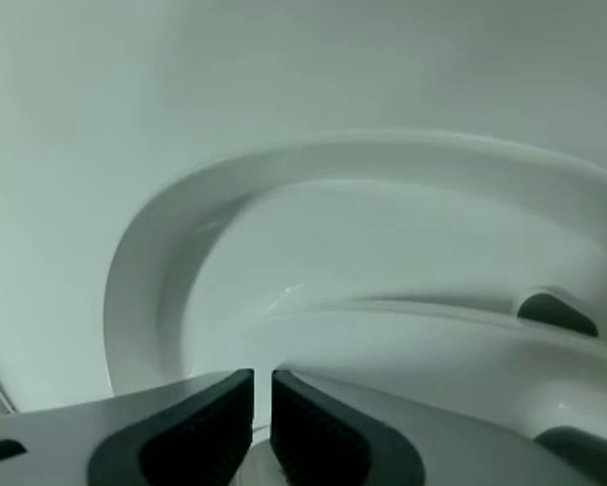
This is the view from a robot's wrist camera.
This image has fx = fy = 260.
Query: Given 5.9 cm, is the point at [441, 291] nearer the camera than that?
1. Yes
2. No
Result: 2
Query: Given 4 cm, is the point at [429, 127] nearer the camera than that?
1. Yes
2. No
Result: 2
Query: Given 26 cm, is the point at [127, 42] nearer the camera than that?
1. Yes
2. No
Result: 1
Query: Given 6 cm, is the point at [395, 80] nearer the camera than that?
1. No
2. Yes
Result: 1
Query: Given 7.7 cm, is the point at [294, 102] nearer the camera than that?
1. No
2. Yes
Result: 1
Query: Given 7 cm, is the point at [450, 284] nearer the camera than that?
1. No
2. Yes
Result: 1
